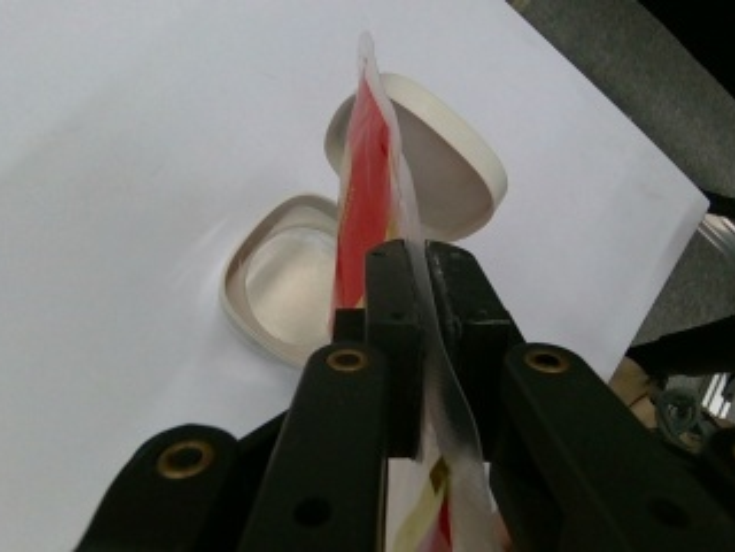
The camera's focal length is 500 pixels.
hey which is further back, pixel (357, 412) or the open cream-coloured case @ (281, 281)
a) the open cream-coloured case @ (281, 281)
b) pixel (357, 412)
a)
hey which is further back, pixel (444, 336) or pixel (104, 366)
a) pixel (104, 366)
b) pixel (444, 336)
a)
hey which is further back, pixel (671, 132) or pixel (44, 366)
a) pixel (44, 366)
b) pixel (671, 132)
b)
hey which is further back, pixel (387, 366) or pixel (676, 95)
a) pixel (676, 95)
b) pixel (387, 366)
a)
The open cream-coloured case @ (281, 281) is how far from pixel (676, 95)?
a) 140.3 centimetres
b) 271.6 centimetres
a)
